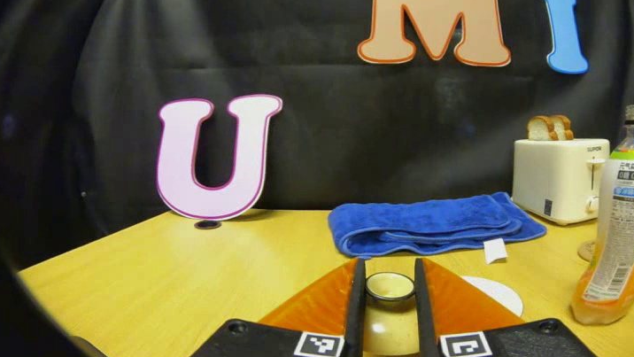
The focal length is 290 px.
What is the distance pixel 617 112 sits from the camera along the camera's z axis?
0.376 m

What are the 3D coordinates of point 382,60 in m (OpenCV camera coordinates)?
(0.121, -0.259, 0.494)

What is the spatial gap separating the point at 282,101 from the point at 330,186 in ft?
0.733

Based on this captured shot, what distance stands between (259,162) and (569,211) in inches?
22.12

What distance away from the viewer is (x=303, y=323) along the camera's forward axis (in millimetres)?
95

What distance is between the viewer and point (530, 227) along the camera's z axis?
13.47 inches

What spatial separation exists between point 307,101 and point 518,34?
0.513 m

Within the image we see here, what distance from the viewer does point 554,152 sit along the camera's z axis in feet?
1.085

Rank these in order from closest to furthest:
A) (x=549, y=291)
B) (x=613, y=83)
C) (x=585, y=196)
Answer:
(x=549, y=291) < (x=585, y=196) < (x=613, y=83)

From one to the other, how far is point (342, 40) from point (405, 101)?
0.193 m

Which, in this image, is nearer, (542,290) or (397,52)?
(542,290)

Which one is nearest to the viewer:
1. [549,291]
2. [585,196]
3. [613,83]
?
[549,291]

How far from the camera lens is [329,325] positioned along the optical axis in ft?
0.304

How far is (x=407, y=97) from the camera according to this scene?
52.0 centimetres

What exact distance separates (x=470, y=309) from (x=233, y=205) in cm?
49.0

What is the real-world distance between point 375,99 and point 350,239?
1.043ft

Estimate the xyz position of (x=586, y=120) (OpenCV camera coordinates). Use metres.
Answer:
(0.619, -0.128, 0.424)

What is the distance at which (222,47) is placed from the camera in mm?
526

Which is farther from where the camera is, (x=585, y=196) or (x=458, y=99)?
(x=458, y=99)

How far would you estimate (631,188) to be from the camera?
0.090m

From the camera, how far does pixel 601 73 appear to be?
1.239ft

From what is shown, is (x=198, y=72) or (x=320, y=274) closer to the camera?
(x=320, y=274)

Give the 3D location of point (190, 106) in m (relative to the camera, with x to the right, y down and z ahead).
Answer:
(-0.273, -0.153, 0.540)
